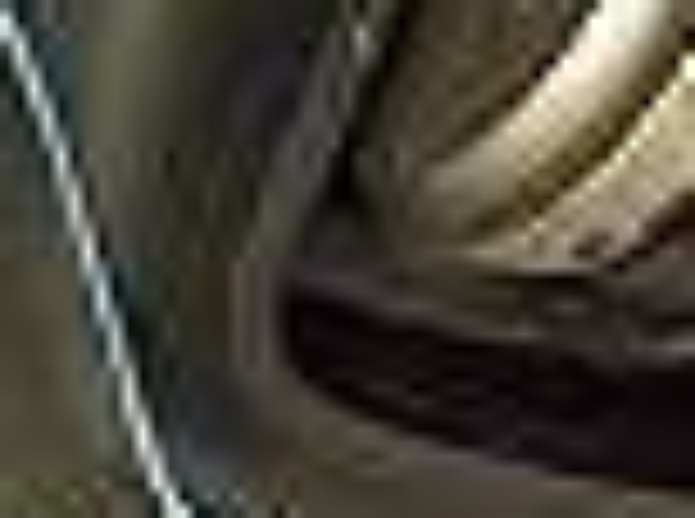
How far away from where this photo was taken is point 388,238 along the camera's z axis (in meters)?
0.23

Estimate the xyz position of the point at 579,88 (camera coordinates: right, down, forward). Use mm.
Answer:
(34, -26, 195)

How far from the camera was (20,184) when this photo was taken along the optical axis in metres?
0.24

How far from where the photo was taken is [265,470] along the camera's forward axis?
0.28 meters

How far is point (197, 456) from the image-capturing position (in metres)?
0.27

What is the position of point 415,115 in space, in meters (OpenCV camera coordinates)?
(0.011, -0.025, 0.224)

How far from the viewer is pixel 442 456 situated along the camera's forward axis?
273mm

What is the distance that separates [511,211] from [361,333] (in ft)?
0.35

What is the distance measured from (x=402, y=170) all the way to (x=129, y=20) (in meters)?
0.06

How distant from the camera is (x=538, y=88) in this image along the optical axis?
0.651 feet

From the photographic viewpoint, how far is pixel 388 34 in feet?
0.77

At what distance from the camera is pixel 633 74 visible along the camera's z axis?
0.624ft

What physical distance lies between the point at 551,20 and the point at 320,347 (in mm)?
108

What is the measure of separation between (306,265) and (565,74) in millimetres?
134

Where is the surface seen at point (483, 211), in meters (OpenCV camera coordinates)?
(0.022, -0.008, 0.213)

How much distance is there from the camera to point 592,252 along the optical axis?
0.21 meters
